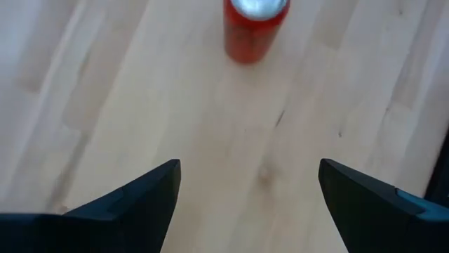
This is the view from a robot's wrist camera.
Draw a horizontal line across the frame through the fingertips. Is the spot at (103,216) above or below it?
below
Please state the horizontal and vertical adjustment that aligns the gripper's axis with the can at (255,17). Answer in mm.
15 millimetres to the right / 80 millimetres up
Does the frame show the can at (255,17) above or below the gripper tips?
above
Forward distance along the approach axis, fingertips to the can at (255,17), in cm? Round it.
about 13 centimetres
